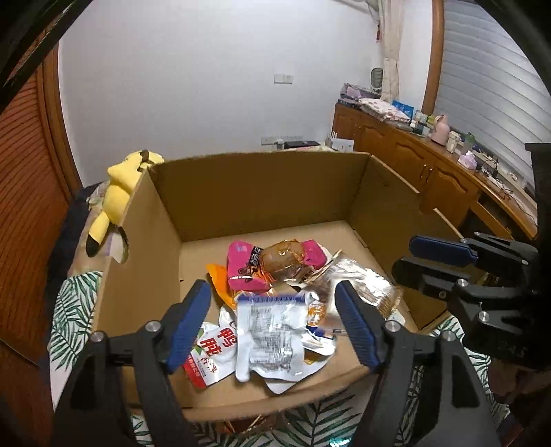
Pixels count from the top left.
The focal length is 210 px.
Question: What's the camera depth reading for the surface at (x=100, y=238) in centimeters? Tell me briefly.
Answer: Its depth is about 52.5 cm.

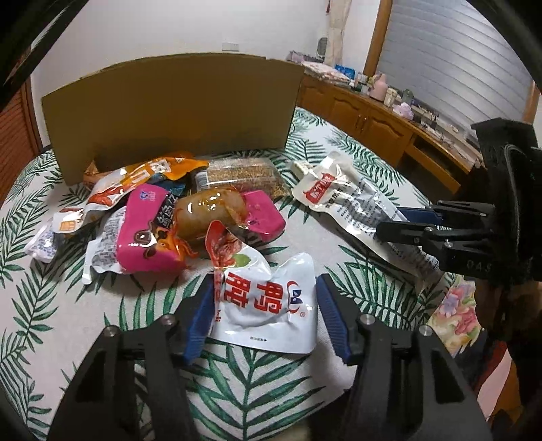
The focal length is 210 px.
Question: What's the camera depth reading for the surface at (x=238, y=294) in centimeters? Tell me briefly.
Answer: Its depth is about 10.9 cm.

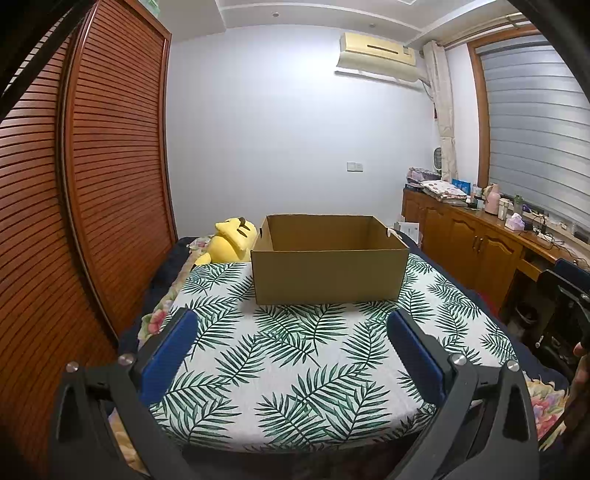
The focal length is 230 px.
Question: What's the camera depth reading for the surface at (x=145, y=122) in centimeters? Tell me briefly.
Answer: Its depth is about 81.9 cm.

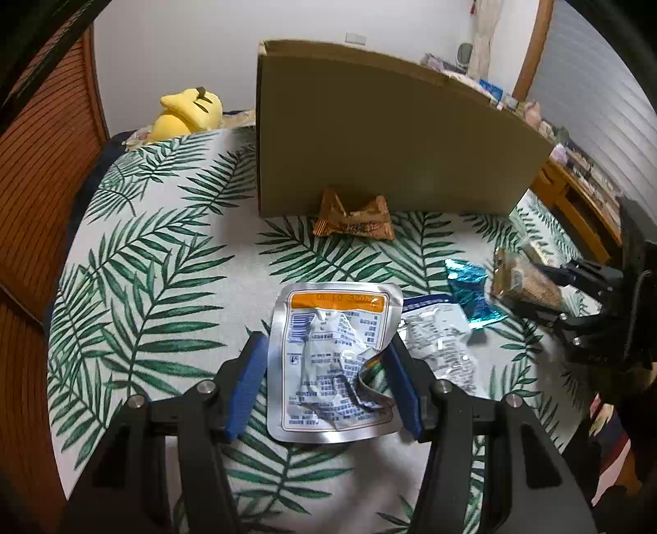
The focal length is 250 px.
Question: What's the camera depth reading for the surface at (x=490, y=196) in centimeters? Tell me briefly.
Answer: Its depth is about 22.1 cm.

